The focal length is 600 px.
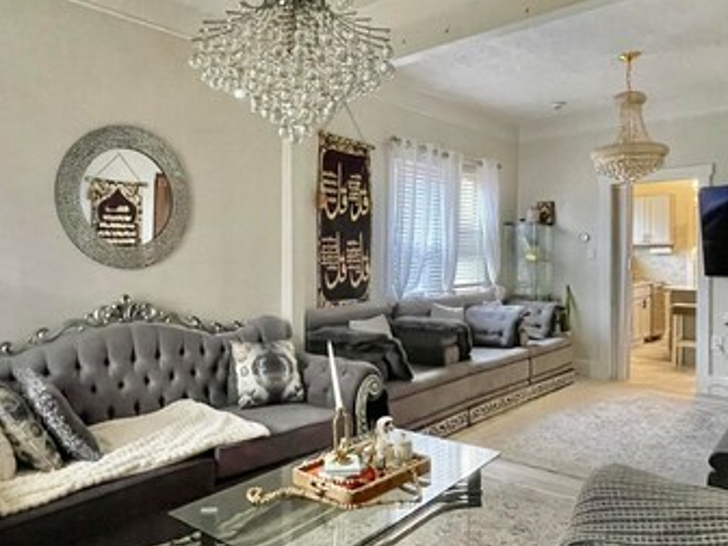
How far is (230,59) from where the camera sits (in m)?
2.27

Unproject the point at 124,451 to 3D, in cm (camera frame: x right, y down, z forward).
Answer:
(-102, 76, 248)

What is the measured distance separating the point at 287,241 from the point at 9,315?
181 centimetres

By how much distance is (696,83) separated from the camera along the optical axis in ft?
17.4

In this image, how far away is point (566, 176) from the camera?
6.60m

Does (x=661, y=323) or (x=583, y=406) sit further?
(x=661, y=323)

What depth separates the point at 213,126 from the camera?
3.69 metres

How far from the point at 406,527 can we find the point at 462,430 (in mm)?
2432

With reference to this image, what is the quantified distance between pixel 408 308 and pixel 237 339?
1985 mm

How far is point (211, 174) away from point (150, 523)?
2.09 m

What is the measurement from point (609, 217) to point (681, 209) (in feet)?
9.06

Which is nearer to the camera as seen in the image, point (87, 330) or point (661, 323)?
point (87, 330)

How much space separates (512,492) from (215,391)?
175 centimetres

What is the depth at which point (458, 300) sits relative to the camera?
594 cm

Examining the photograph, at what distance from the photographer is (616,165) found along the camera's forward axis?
15.6ft

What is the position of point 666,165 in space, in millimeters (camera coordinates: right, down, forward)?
(2878, -1029, 5920)

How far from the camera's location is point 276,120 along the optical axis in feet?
8.10

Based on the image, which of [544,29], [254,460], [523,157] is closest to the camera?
[254,460]

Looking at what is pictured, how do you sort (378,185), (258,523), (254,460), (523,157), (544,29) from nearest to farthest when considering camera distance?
1. (258,523)
2. (254,460)
3. (544,29)
4. (378,185)
5. (523,157)

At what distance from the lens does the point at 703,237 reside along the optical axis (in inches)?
219

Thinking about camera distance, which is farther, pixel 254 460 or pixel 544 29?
pixel 544 29

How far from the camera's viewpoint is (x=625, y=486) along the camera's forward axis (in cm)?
170

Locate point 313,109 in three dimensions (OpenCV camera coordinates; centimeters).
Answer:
(-21, -66, 240)
